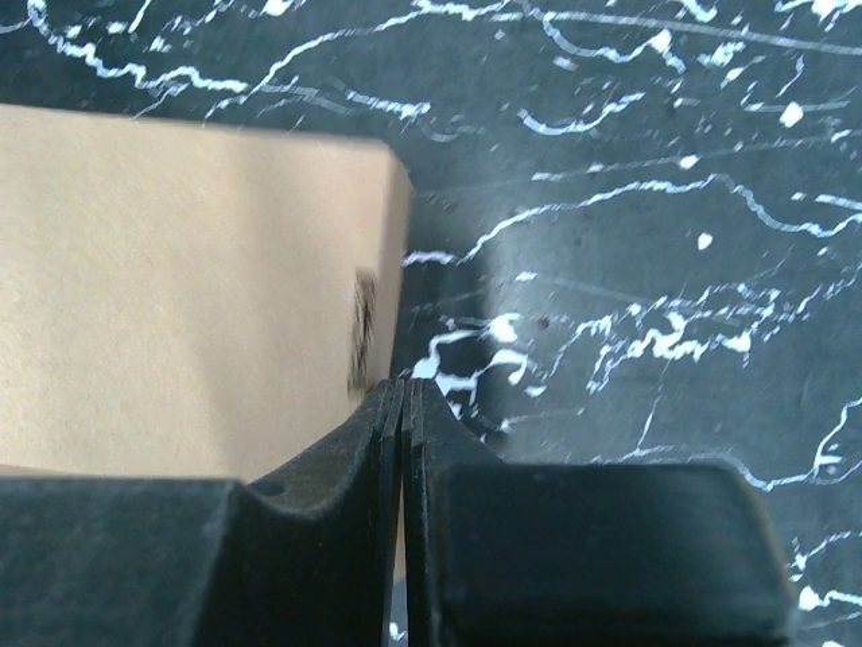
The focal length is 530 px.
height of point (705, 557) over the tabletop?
5.9 inches.
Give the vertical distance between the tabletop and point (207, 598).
6.0 inches.
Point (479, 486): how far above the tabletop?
5.8 inches.
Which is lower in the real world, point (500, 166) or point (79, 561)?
Point (500, 166).
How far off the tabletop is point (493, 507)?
5.8 inches.
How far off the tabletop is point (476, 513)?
5.8 inches.
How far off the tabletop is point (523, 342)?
0.0 inches.
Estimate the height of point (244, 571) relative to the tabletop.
5.8 inches.
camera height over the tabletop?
7.1 inches.
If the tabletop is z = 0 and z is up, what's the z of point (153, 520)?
5.9 inches.
